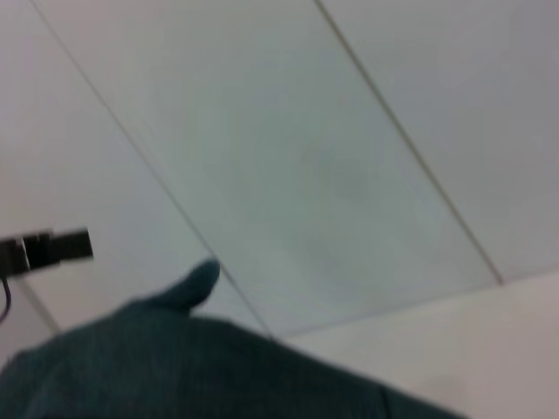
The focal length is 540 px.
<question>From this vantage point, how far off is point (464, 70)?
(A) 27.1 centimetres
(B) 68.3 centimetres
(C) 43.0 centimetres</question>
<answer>C</answer>
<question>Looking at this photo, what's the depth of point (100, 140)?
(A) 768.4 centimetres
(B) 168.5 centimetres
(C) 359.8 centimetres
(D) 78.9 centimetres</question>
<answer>D</answer>
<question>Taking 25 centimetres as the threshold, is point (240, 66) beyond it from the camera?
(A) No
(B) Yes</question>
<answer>B</answer>
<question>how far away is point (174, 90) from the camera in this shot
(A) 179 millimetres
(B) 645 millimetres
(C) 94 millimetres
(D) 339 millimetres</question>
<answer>B</answer>
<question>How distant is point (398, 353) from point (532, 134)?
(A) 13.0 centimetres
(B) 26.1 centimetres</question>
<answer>B</answer>
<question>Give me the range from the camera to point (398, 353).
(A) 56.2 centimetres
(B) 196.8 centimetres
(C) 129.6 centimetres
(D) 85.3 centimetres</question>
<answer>A</answer>
